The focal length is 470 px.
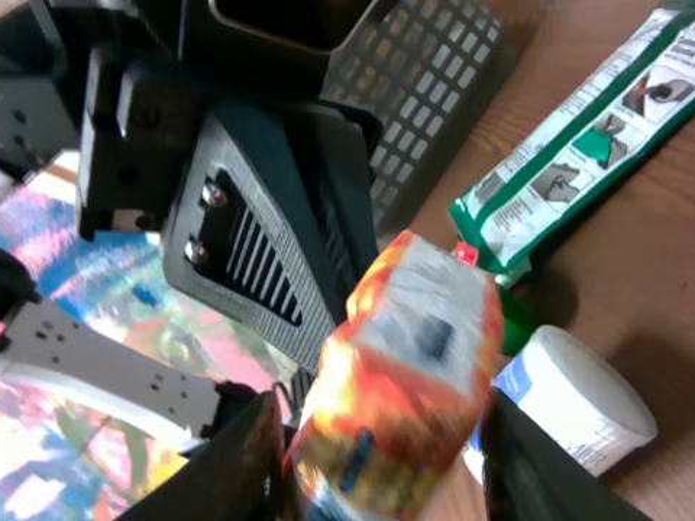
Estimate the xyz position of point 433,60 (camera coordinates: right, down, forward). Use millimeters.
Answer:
(106, -245, 566)

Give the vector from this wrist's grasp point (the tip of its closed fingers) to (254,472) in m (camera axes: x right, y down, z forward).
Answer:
(-0.021, 0.002, -0.013)

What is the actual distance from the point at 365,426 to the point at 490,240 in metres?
0.365

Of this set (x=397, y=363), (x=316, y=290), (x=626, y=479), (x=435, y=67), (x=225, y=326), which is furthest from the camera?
(x=225, y=326)

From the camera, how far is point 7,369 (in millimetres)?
376

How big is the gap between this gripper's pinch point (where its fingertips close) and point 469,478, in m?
0.315

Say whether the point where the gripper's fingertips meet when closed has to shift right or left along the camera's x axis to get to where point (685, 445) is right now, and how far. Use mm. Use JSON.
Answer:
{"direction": "right", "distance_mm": 174}

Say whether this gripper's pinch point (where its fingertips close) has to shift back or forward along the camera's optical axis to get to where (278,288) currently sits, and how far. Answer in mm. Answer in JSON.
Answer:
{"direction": "forward", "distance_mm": 32}

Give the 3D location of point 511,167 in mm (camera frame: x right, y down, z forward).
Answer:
(158, -89, 442)

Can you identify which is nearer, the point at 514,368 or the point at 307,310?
the point at 307,310

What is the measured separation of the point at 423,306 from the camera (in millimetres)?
86

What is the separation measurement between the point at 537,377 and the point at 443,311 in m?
0.190

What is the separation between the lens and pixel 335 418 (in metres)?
0.075

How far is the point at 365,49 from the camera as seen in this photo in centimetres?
54.2

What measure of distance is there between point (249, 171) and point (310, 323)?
0.042 meters

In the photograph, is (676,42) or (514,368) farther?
(676,42)

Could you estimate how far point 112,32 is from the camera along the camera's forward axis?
0.211 metres

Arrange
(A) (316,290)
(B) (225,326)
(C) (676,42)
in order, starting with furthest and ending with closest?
(B) (225,326) → (C) (676,42) → (A) (316,290)

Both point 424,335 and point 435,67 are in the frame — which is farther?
point 435,67

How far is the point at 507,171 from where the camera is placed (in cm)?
44.4

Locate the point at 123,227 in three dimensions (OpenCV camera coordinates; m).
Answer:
(-0.076, -0.011, 0.164)

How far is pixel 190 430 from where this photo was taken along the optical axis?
45.4 cm

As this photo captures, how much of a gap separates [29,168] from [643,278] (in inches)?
14.30

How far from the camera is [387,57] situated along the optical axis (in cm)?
55.2

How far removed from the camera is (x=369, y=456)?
74 millimetres

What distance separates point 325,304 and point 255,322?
33mm

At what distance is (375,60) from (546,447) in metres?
0.551
